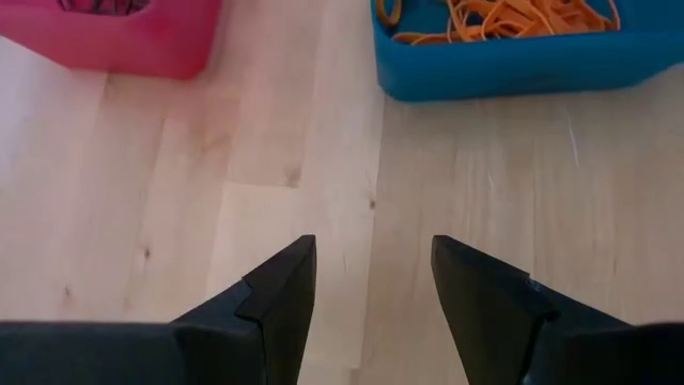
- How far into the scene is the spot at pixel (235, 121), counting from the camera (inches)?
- 8.8 in
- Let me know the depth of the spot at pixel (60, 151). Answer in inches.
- 8.8 in
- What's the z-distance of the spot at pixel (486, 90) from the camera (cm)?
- 20.7 cm
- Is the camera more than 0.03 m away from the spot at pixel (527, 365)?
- yep
